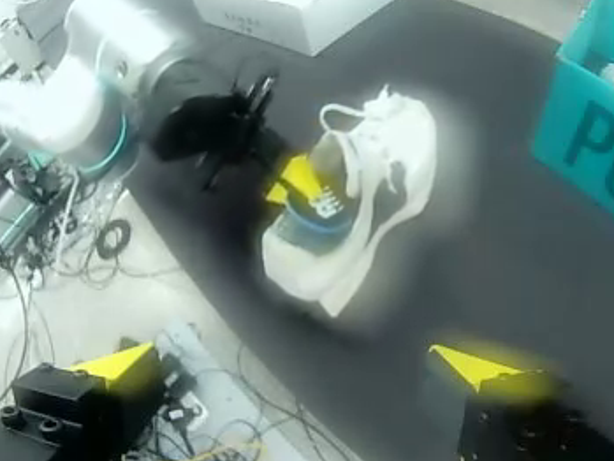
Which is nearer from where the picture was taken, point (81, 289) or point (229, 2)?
point (229, 2)

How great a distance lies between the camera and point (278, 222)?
334 mm

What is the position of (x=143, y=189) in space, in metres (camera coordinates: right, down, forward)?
(-0.253, -0.063, 0.534)

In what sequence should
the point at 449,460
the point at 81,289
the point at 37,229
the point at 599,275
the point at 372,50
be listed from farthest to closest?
the point at 37,229
the point at 81,289
the point at 372,50
the point at 599,275
the point at 449,460

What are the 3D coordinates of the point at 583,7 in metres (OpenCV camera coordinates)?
(1.909, -1.489, 1.660)

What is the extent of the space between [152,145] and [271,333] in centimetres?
22.7

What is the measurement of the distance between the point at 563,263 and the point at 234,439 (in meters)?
0.925

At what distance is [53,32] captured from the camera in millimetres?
1185

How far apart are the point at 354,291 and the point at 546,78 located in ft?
1.534

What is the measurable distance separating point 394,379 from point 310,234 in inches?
6.49

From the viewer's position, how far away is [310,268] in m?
0.315

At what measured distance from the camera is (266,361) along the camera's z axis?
37.3cm

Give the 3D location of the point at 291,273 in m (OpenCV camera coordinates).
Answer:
(-0.014, 0.037, 0.316)

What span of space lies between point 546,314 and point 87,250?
175.2 centimetres

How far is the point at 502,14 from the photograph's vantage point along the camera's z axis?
5.664ft

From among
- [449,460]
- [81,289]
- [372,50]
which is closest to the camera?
[449,460]

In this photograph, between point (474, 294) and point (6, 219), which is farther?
point (6, 219)

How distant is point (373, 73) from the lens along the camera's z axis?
542mm

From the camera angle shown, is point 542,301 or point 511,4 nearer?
point 542,301

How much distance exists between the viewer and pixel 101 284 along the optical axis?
1414 millimetres

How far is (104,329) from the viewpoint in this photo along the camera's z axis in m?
1.303

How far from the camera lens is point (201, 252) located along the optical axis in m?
0.455

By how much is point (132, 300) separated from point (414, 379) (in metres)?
1.286
